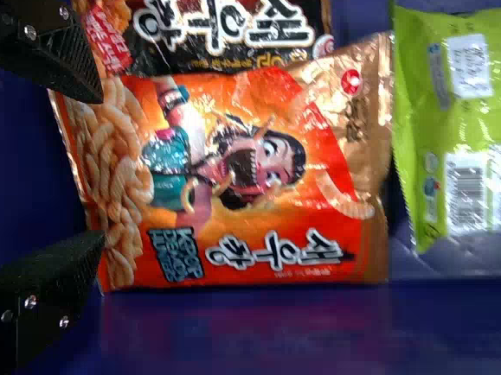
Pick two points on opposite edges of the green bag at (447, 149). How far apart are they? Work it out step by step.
True size ~ 14.0 cm
Edges: (447, 14), (447, 237)
Size in pixels = 237 - 14 = 223 px
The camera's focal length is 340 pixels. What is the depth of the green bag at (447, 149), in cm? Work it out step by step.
Distance = focal length * true size / size in pixels = 340 * 14.0 / 223 = 21.3 cm
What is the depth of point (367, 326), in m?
0.20
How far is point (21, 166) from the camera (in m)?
0.23
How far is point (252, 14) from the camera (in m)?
0.23
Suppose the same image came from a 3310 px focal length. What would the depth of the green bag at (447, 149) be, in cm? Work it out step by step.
Distance = focal length * true size / size in pixels = 3310 * 14.0 / 223 = 207.8 cm
